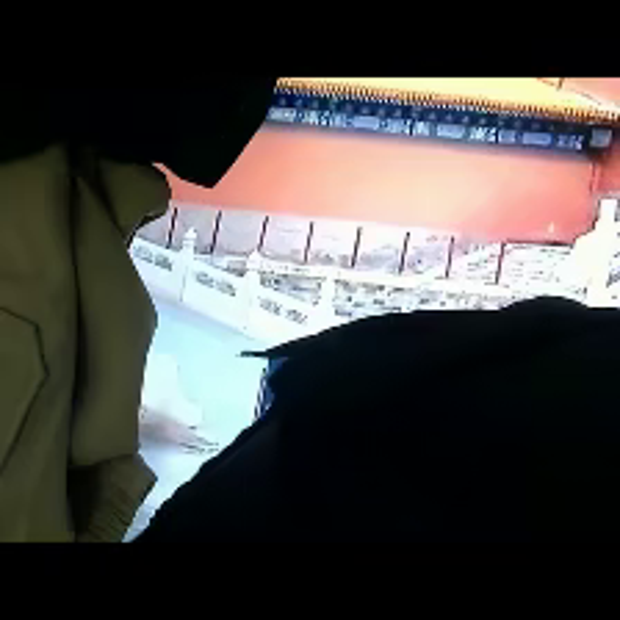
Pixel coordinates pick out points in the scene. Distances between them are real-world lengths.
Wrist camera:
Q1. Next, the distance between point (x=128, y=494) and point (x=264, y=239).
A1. about 0.179 m

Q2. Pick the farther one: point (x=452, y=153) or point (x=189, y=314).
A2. point (x=189, y=314)

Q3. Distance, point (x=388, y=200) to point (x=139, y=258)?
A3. about 0.167 m

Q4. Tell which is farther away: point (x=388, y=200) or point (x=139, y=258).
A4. point (x=139, y=258)

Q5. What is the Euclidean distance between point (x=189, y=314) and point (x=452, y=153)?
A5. about 0.184 m

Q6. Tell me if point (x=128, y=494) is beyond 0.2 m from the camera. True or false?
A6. true

